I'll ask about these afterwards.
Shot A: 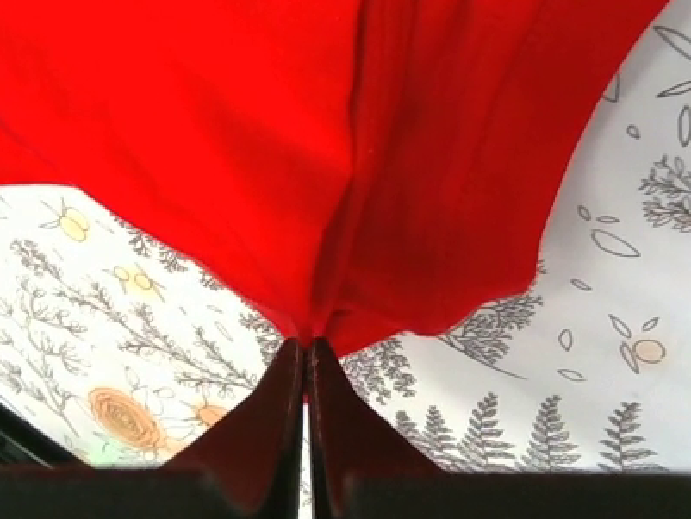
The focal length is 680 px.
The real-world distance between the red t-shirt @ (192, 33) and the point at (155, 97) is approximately 18 millimetres.
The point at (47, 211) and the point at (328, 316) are 129 millimetres apart.
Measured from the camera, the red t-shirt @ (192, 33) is 141 millimetres away.
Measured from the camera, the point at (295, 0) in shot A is 129 millimetres away.
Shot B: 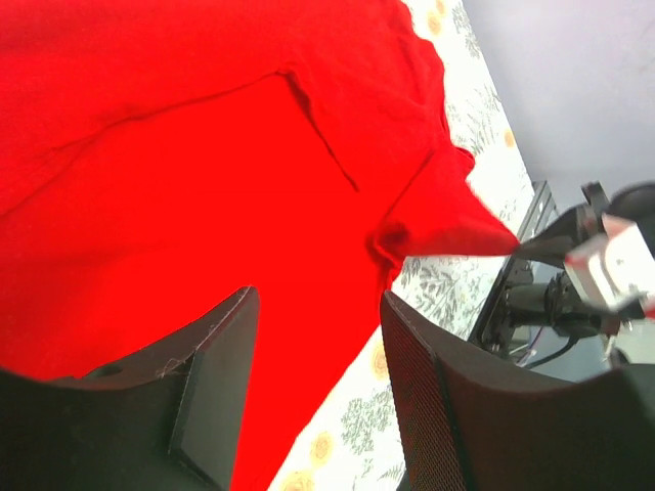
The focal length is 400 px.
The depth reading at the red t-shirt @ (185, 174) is 281 millimetres.
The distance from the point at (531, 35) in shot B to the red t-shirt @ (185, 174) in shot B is 590 millimetres.
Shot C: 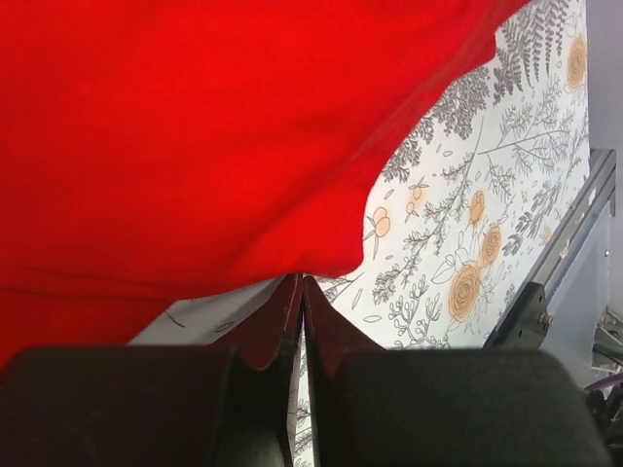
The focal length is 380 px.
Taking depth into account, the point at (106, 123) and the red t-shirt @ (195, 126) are 20 millimetres apart.
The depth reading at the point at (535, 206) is 305 millimetres.
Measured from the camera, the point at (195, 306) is 130 millimetres away.
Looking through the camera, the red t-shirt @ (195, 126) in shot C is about 94 millimetres away.
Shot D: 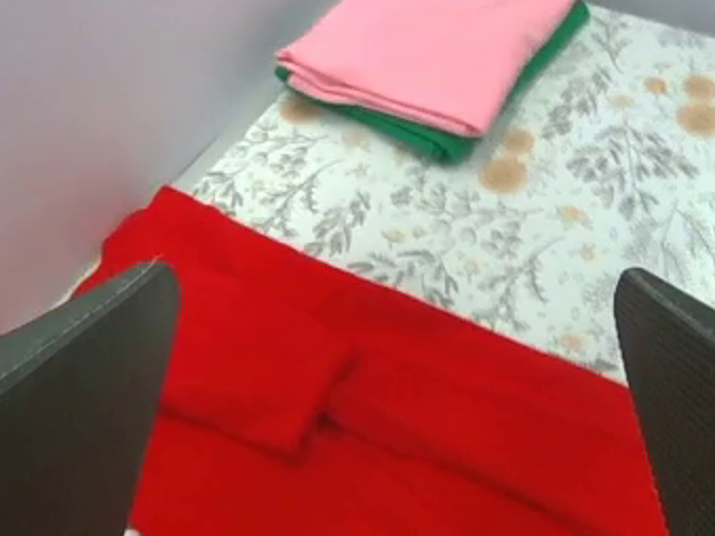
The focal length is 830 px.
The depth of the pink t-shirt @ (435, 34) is 723 millimetres.
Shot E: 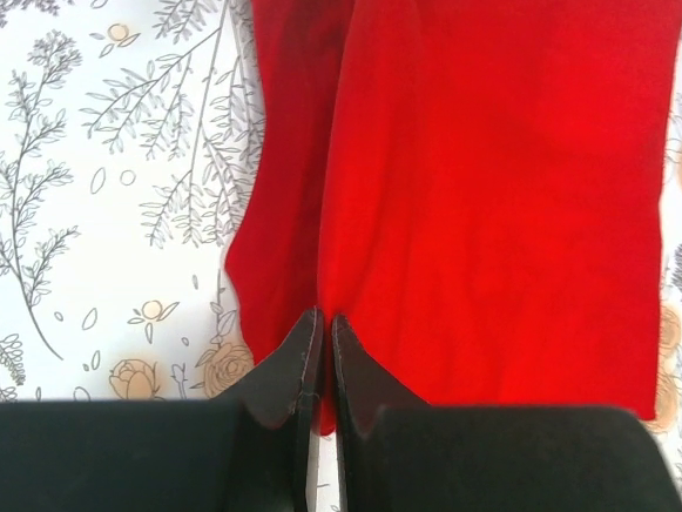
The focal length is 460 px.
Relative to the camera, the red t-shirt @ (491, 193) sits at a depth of 219 millimetres.
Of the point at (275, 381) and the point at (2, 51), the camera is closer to the point at (275, 381).
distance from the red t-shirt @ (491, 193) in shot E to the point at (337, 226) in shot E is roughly 98 millimetres
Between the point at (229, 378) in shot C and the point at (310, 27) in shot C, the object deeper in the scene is the point at (310, 27) in shot C.
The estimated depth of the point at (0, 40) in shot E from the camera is 177 millimetres.
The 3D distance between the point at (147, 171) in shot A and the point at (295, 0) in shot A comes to 57 millimetres.
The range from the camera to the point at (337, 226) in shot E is 156 millimetres.
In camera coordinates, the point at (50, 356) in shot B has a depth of 219 millimetres.
